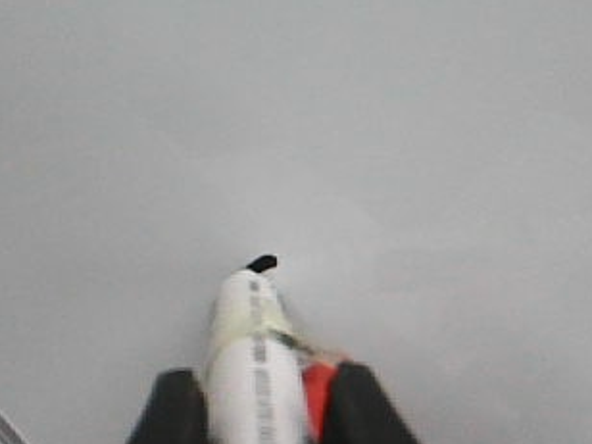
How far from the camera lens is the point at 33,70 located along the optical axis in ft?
0.841

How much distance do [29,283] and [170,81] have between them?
83mm

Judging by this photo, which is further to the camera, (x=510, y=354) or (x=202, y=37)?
(x=202, y=37)

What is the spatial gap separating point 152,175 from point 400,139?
0.072 m

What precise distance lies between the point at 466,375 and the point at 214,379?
9.1 centimetres

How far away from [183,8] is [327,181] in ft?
0.184

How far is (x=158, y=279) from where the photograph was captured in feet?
0.798

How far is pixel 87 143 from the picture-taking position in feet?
0.818

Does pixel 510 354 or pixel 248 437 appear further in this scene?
pixel 510 354

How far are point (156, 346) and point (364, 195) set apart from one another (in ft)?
0.254

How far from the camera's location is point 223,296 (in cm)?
20.1

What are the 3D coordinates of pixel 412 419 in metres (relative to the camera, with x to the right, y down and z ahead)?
(0.025, 0.043, 0.207)

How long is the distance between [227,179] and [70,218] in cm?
5.8

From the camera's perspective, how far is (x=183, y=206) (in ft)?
0.767

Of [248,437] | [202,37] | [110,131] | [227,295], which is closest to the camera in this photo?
[248,437]

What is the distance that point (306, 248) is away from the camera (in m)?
0.215

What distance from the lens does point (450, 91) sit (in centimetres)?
18.9

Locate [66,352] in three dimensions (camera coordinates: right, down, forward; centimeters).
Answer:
(-6.6, 3.7, 26.9)

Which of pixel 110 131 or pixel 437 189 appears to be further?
pixel 110 131

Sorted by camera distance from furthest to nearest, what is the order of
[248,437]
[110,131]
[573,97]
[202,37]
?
[110,131]
[202,37]
[573,97]
[248,437]

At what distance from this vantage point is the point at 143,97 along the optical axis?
0.235 m

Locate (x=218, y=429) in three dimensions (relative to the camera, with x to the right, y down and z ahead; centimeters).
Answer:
(-0.8, 2.2, 10.3)

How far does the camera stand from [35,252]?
0.882 feet
